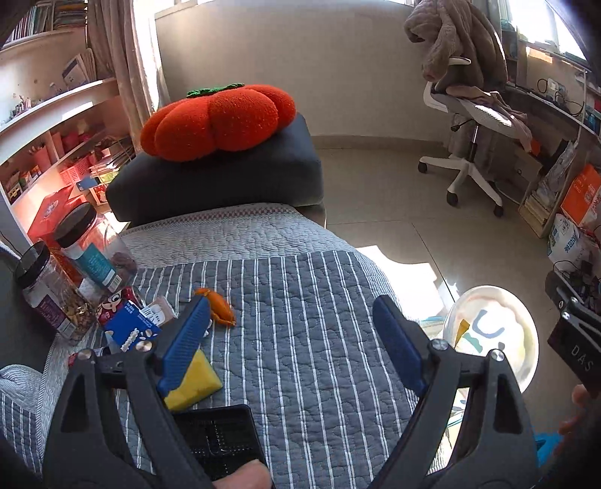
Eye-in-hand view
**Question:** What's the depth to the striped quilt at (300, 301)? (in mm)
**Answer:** 312 millimeters.

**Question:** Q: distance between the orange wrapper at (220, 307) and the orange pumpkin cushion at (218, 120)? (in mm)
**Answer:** 303 millimeters.

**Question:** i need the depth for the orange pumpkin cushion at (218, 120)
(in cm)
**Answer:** 35.1 centimeters.

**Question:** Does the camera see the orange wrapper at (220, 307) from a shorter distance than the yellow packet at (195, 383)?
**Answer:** Nope.

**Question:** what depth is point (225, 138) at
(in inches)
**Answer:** 14.7 inches.

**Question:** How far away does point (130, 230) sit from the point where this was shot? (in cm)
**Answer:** 46.0 centimeters.

